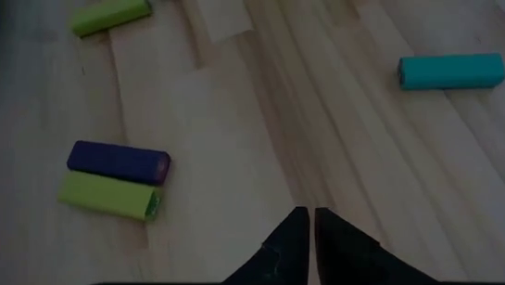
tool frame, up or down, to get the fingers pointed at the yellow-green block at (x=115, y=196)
down
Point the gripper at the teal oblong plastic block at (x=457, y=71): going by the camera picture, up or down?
up
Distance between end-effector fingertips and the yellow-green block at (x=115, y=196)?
6.7 in
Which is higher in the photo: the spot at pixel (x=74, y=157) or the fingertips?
the spot at pixel (x=74, y=157)
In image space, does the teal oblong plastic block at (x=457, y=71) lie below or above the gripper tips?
above
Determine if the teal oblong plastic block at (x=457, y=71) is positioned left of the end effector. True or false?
false
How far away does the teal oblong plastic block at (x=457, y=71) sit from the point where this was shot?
9.1 in
